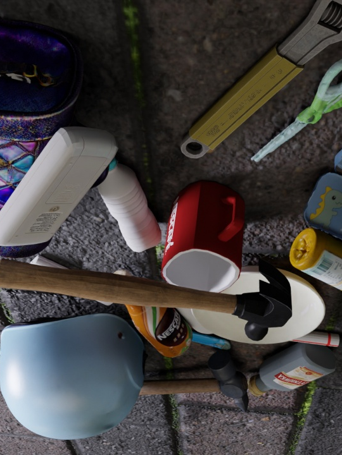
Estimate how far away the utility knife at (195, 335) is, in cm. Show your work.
Edges: (136, 328), (230, 343)
Real size parallel to the image plane ~ 14.8 cm
Size in pixels = sqrt((230 - 136)**2 + (343 - 328)**2) = 95 px
Focal length ~ 580 px
Distance = focal length * real size / size in pixels = 580 * 14.8 / 95 = 90.4 cm
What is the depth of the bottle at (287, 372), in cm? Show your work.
Edges: (249, 389), (332, 351)
Real size parallel to the image plane ~ 14.8 cm
Size in pixels = sqrt((332 - 249)**2 + (389 - 351)**2) = 91 px
Distance = focal length * real size / size in pixels = 580 * 14.8 / 91 = 94.3 cm
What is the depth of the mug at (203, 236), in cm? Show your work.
Edges: (203, 180), (203, 291)
Real size parallel to the image plane ~ 12.2 cm
Size in pixels = 291 - 180 = 111 px
Distance = focal length * real size / size in pixels = 580 * 12.2 / 111 = 63.7 cm
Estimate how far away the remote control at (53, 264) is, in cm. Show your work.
Edges: (33, 258), (112, 303)
Real size parallel to the image plane ~ 12.8 cm
Size in pixels = sqrt((112 - 33)**2 + (303 - 258)**2) = 91 px
Distance = focal length * real size / size in pixels = 580 * 12.8 / 91 = 81.6 cm
